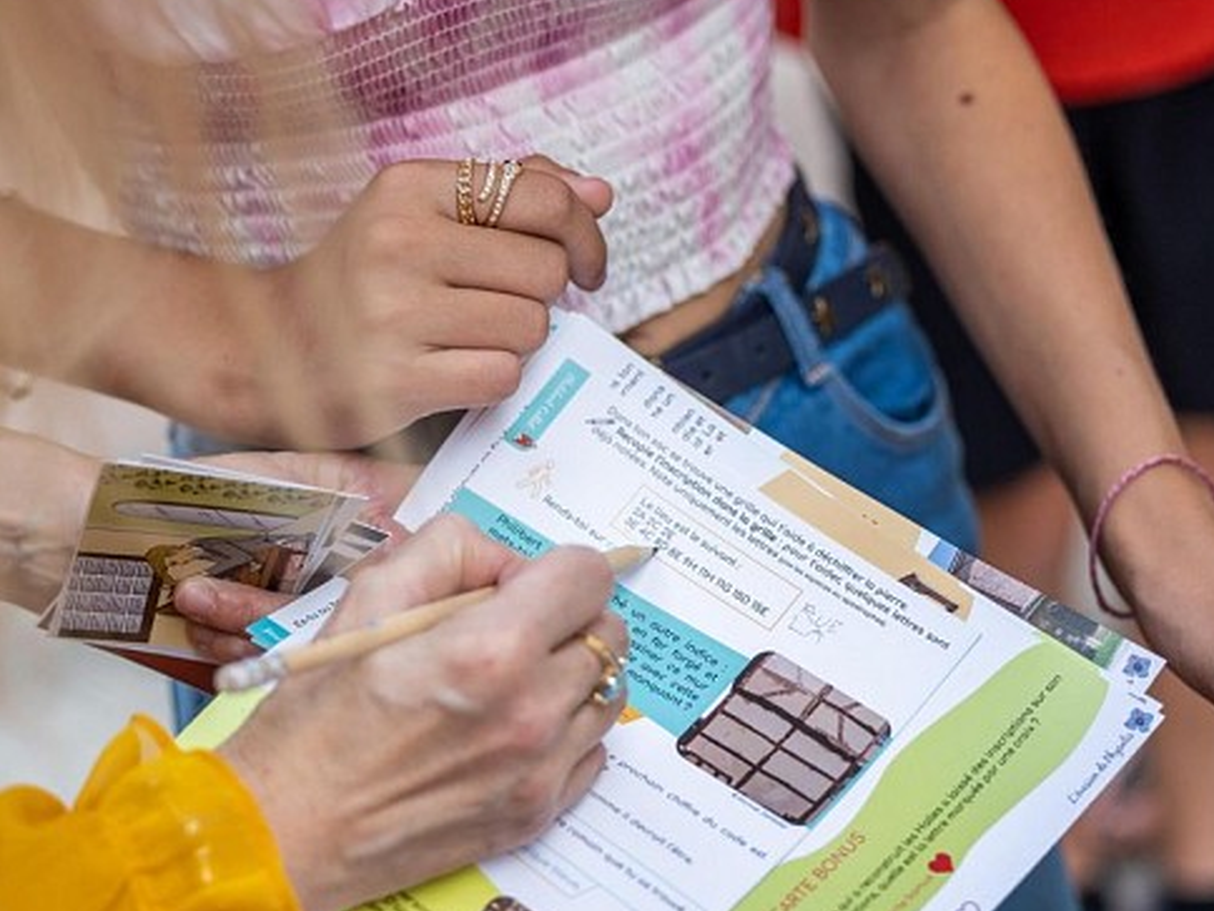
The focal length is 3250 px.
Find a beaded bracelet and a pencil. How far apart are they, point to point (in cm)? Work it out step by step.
Beaded bracelet: pixel (1109, 505), depth ~ 112.1 cm
Pencil: pixel (377, 631), depth ~ 95.6 cm
Offset across the image ~ 24.8 cm
Depth offset = 112.1 - 95.6 = 16.5 cm
Total distance = sqrt(offset across the image**2 + depth offset**2) = sqrt(24.8**2 + 16.5**2) = 29.8 cm
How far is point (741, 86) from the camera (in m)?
1.142
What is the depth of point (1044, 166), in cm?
117.5
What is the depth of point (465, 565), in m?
0.984
